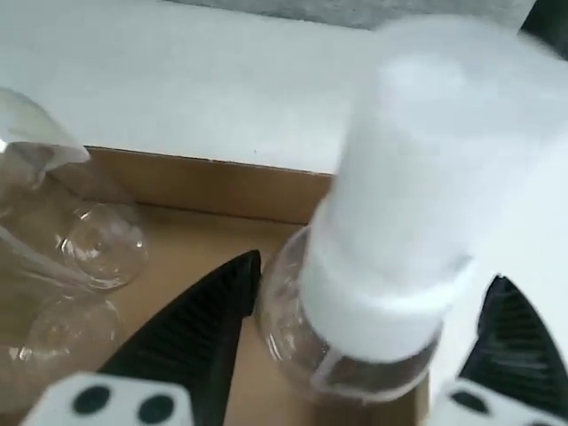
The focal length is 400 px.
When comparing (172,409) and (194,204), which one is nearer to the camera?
(172,409)

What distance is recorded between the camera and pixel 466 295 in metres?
0.19

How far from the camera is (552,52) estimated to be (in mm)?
220

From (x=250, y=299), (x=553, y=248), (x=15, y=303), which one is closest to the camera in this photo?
(x=250, y=299)

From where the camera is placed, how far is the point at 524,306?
0.11 m

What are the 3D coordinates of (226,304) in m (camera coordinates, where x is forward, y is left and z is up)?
(0.104, 0.017, -0.024)

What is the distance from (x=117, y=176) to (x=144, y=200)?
0.02 m

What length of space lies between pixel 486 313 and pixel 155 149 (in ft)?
0.56

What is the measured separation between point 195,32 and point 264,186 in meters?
0.13

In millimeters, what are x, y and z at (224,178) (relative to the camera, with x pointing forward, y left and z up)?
(161, 28, 14)

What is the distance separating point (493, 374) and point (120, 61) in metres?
0.23

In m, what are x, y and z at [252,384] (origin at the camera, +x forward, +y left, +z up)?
(0.170, 0.017, -0.073)

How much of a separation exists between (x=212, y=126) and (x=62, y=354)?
0.13m

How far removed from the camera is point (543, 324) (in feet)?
0.33

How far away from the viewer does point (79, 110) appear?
216mm

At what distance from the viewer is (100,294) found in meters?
0.18

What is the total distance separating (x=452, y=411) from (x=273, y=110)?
0.18 meters

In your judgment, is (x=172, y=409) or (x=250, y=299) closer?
(x=172, y=409)

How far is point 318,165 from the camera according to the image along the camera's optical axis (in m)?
0.21

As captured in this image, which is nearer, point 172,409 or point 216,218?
point 172,409

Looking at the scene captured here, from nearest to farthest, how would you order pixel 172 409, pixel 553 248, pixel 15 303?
1. pixel 172 409
2. pixel 15 303
3. pixel 553 248

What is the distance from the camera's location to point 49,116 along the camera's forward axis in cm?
21.3

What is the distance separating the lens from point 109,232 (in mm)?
177
